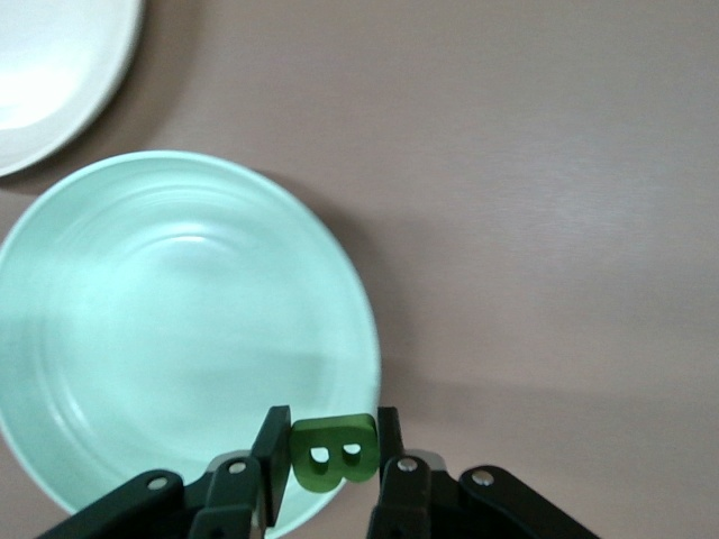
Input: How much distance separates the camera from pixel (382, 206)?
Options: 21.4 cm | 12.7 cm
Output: 21.4 cm
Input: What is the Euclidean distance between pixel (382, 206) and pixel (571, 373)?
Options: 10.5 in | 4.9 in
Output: 4.9 in
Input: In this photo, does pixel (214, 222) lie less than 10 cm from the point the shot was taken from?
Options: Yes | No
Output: No
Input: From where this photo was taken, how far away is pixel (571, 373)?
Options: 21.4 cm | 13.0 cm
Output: 21.4 cm
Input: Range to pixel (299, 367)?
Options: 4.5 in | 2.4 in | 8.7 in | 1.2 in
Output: 8.7 in
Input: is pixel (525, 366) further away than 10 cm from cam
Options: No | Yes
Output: Yes
